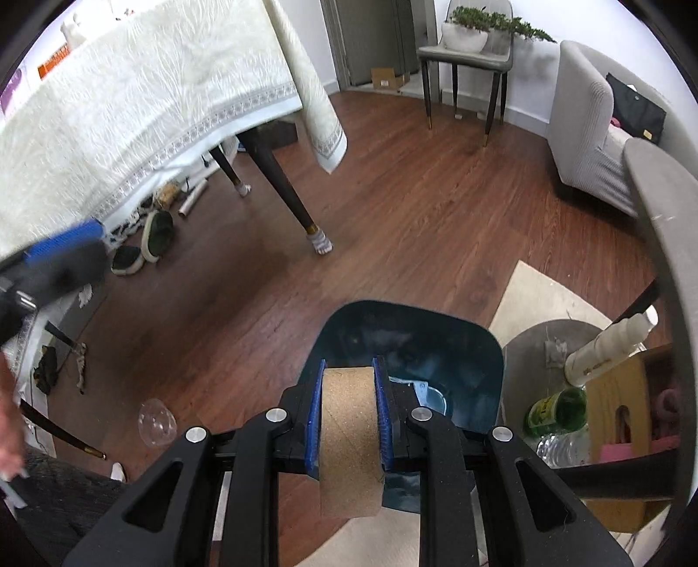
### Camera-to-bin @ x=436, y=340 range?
14 in.

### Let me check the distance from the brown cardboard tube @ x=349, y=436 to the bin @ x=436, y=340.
12 in.

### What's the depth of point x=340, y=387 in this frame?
4 in.

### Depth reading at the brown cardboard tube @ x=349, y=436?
3 in.

